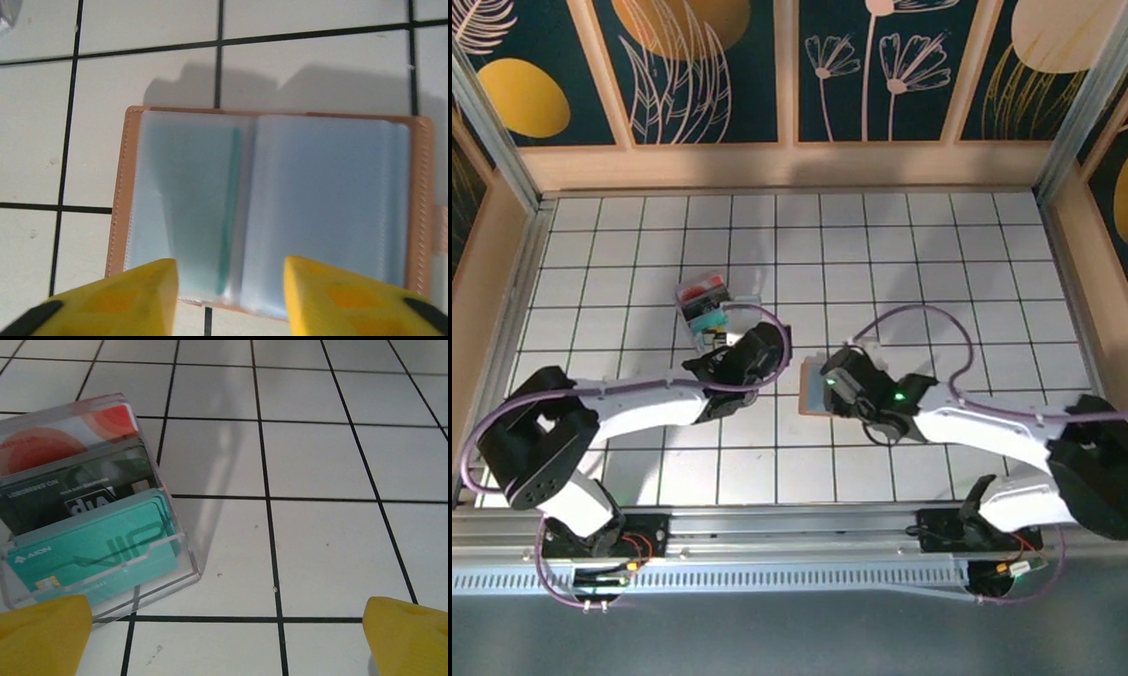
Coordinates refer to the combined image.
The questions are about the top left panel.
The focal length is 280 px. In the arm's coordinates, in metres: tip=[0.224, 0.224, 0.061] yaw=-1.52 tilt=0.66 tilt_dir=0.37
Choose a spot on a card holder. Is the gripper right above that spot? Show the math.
Card holder: pixel (329, 203)
Spot straight below the gripper: (250, 255)
Offset right in the picture ≈ 0.038 m
Offset up in the picture ≈ 0.024 m
Picture right, in the arm's axes = (cos(yaw), sin(yaw)) = (cos(-1.52), sin(-1.52)) = (0.051, -0.999)
Picture up, in the arm's axes = (-sin(yaw), cos(yaw)) = (0.999, 0.051)
Move = offset right * picture right + offset up * picture up = 0.038 * (0.051, -0.999) + 0.024 * (0.999, 0.051) = (0.026, -0.037) m
New position = tip + move = (0.224, 0.224) + (0.026, -0.037) = (0.250, 0.187) m
Distance to move = sqrt(0.026^2 + (-0.037)^2) = 0.045 m
Lined up (within 0.02 m)? 0.045 >= 0.02, so no
